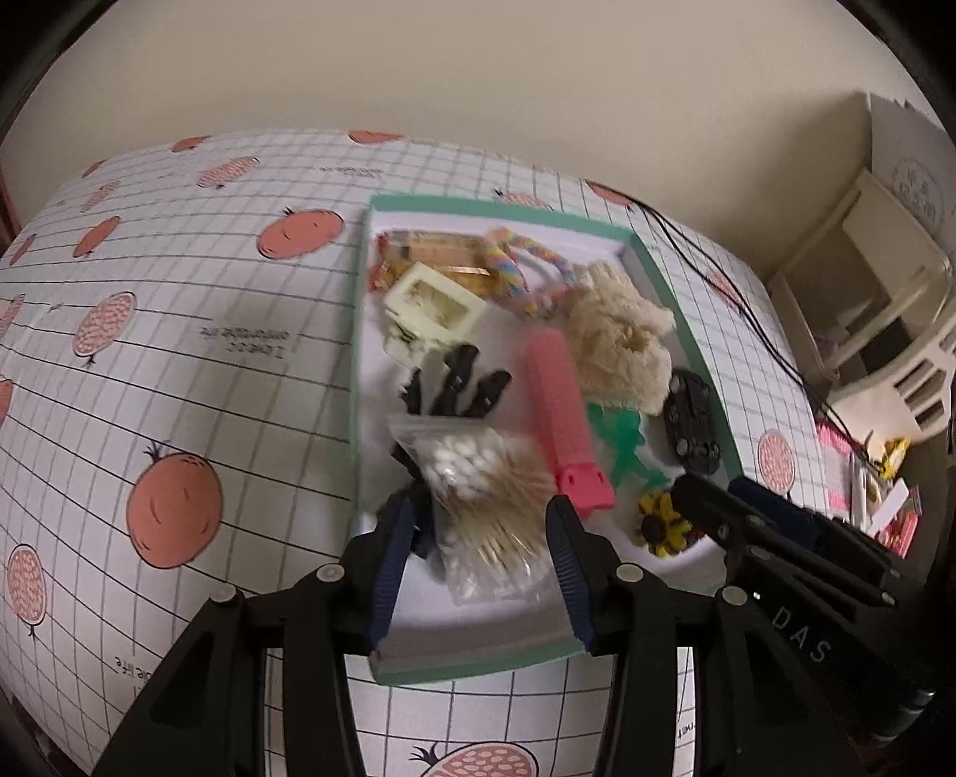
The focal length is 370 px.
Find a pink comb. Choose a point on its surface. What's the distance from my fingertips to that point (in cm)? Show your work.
Where the fingertips would meet: at (476, 507), depth ≈ 13.1 cm
Pink comb: at (562, 427), depth ≈ 18.1 cm
Forward = object depth - fingertip depth = 18.1 - 13.1 = 5.0 cm
Right of the fingertips ≈ 4.3 cm
Down from the fingertips ≈ -2.7 cm
Distance = √(forward² + right² + down²) = √(5.0² + 4.3² + (-2.7)²) = 7.1 cm
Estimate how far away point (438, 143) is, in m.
0.35
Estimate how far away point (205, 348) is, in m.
0.18
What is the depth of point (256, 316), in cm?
20.1
